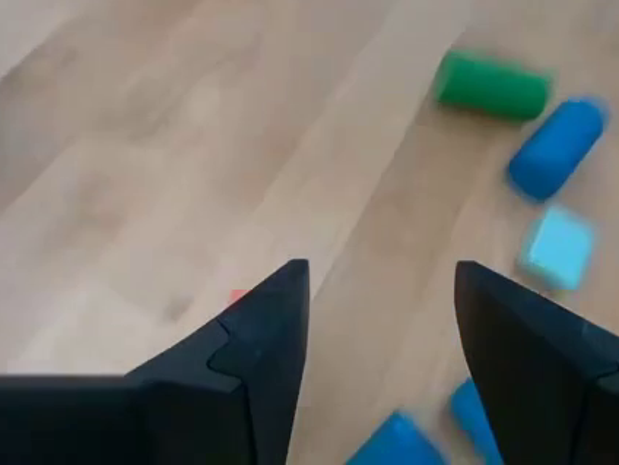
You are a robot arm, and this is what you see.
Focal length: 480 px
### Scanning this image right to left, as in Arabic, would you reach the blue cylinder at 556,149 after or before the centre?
before

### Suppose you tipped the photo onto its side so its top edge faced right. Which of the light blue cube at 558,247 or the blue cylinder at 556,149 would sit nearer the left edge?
the light blue cube

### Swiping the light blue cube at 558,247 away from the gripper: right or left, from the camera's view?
right

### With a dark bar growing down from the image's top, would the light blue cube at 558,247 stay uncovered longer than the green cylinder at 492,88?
yes

